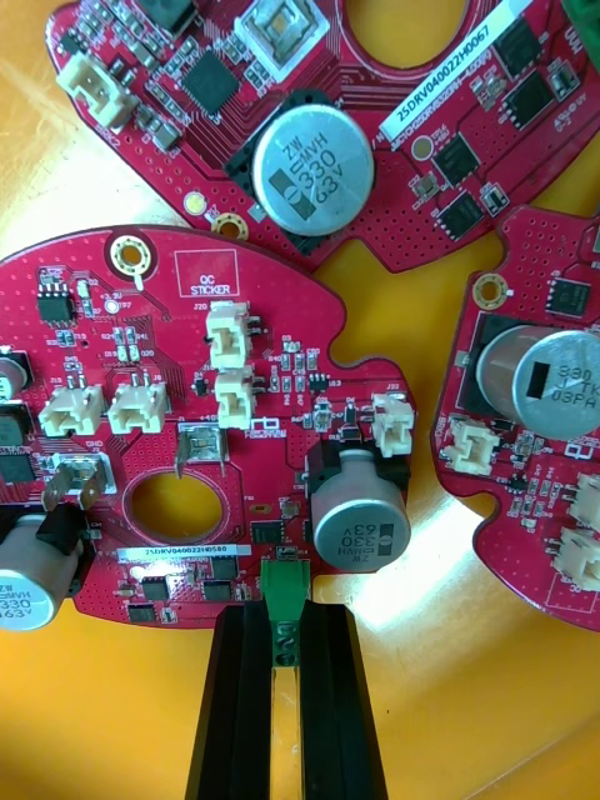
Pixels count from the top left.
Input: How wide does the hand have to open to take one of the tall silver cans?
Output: 1.5 centimetres
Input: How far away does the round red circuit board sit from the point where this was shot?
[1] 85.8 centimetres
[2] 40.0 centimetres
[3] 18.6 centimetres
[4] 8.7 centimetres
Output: 4
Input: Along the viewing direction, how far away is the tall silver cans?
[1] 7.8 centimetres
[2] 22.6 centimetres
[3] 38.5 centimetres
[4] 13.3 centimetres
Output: 1
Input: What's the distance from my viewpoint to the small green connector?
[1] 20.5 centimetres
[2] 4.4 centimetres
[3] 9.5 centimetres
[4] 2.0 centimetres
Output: 3
